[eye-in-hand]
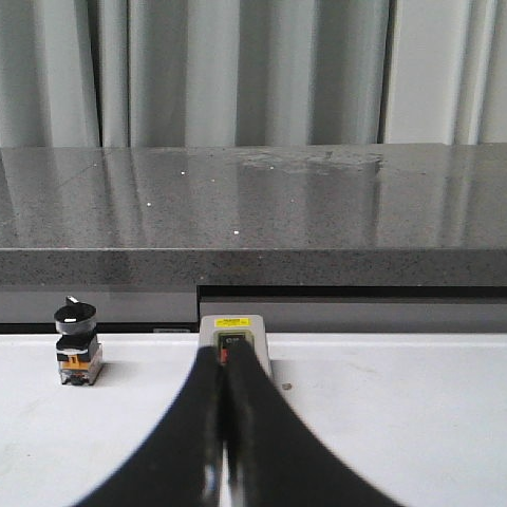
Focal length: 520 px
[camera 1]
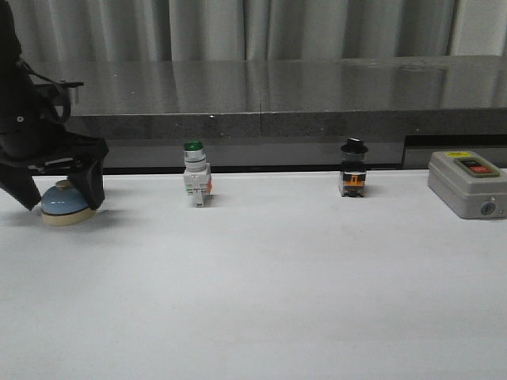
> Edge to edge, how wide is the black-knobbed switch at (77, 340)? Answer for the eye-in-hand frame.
About 1.4 inches
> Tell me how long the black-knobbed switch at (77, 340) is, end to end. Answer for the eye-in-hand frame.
About 3.0 inches
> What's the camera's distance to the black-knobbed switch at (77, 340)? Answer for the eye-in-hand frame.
About 17.5 inches
